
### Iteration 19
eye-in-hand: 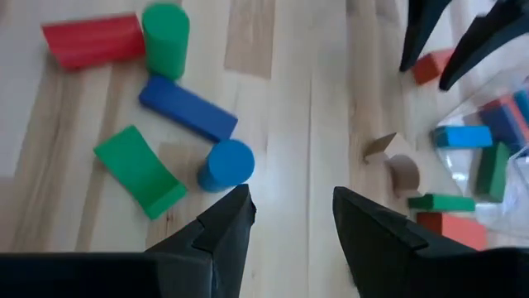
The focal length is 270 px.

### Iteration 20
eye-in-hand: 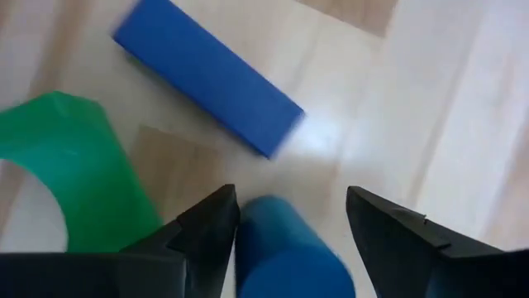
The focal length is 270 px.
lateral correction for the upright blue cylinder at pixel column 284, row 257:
left 0.7cm
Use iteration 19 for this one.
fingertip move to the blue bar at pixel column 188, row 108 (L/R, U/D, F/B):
left 7.4cm, then up 1.2cm, then forward 11.3cm
